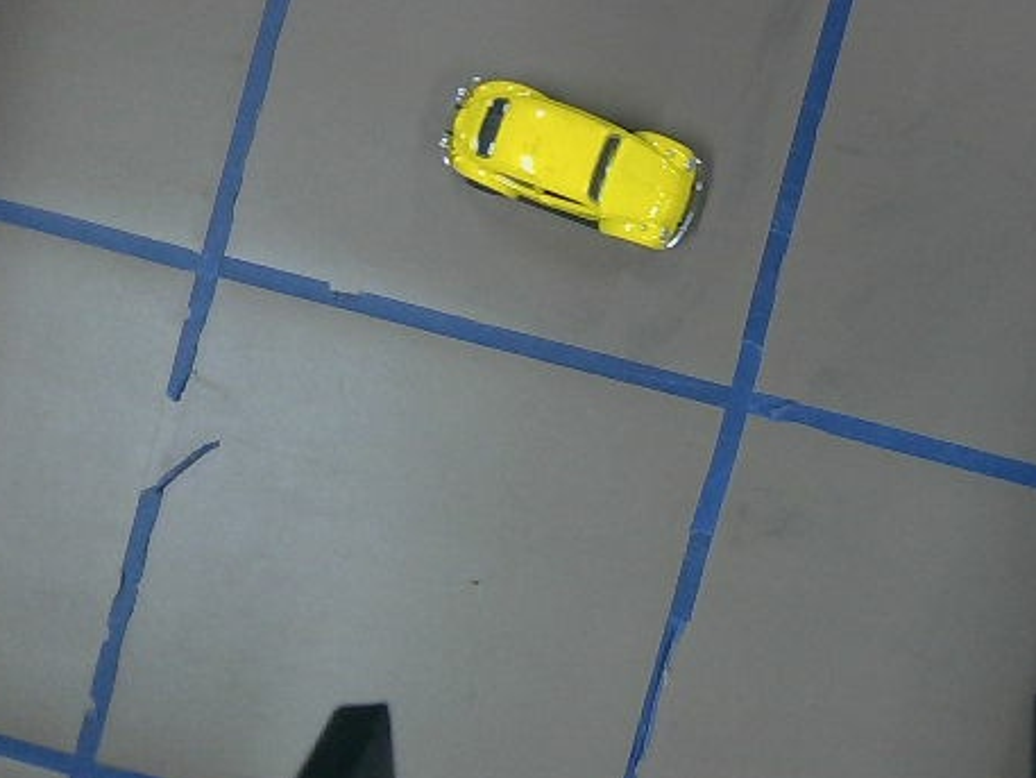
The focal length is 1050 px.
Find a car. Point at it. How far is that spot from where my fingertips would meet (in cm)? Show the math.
Where the fingertips would meet: at (705, 720), depth ≈ 16.0 cm
Car: at (520, 146), depth ≈ 45.1 cm
Ahead = object depth - fingertip depth = 45.1 - 16.0 = 29.1 cm
Right of the fingertips ≈ -5.8 cm
Down from the fingertips ≈ -14.1 cm
Total distance = sqrt(ahead^2 + right^2 + down^2) = sqrt(29.1^2 + (-5.8)^2 + (-14.1)^2) = 32.9 cm
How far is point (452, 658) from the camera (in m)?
0.481
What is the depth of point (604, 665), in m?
0.480
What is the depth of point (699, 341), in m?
0.477
